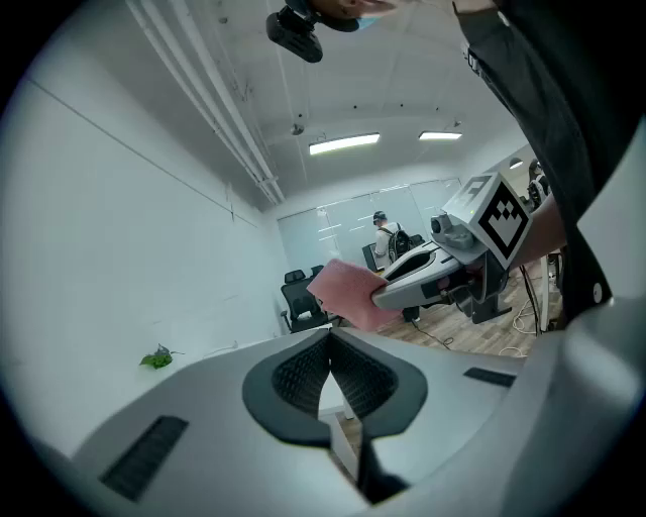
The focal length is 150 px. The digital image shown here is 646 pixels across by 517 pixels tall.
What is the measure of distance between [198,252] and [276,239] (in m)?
2.050

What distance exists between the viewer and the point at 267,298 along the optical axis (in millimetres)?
2257

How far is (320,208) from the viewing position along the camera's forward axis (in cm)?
321.1

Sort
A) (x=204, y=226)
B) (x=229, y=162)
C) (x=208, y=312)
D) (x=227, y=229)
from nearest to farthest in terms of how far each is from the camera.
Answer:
(x=208, y=312), (x=204, y=226), (x=227, y=229), (x=229, y=162)

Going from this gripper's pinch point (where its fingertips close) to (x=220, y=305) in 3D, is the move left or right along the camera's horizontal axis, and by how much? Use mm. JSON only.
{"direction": "left", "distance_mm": 959}

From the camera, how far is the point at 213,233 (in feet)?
4.434

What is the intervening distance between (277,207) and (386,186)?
2.554m

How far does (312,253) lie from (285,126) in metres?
2.428

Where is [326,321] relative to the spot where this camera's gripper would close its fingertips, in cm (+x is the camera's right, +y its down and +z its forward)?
(-0.1, 83.5, 187.3)

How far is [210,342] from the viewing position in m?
0.900

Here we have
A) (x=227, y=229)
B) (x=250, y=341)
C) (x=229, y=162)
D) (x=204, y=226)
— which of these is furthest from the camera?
(x=229, y=162)

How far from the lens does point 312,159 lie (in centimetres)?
314.0

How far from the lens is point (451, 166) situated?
334.2 cm

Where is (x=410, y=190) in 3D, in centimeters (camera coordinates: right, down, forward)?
(207.2, -163.8, 329.1)

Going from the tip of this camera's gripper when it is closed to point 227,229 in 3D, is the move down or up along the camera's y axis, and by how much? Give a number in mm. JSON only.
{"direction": "up", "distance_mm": 382}

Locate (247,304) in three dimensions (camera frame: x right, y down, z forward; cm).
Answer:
(-92.4, 56.5, 164.0)

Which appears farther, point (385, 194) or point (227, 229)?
point (385, 194)

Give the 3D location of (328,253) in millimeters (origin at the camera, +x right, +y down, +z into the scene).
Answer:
(54, -60, 3184)

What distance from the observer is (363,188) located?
324.4cm

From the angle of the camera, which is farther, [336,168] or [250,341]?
[336,168]

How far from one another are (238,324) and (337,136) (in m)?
3.416

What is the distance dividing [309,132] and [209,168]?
1818 mm

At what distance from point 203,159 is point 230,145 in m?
0.359

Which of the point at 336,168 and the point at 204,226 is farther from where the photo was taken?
the point at 336,168

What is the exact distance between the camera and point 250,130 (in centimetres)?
138.0

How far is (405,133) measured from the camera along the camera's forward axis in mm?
2707

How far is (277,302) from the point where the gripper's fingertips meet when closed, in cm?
271.5
